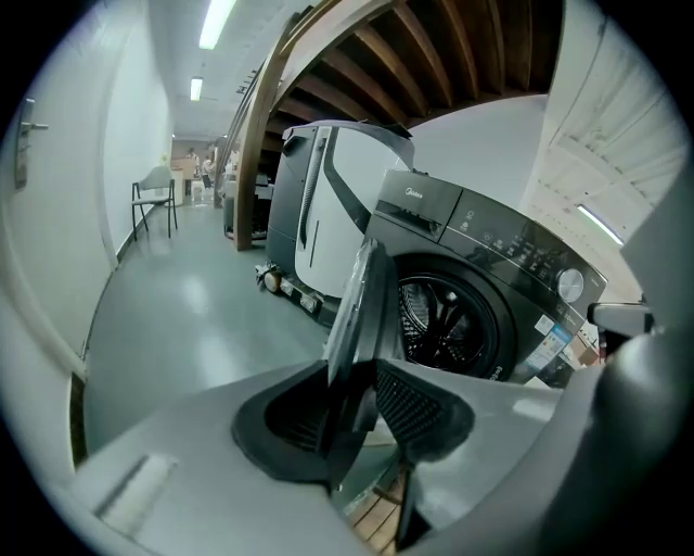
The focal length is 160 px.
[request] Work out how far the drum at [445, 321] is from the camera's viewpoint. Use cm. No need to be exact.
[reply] 76
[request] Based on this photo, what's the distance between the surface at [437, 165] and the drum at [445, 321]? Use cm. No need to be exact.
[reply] 141
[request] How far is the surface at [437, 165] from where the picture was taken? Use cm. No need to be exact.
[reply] 123
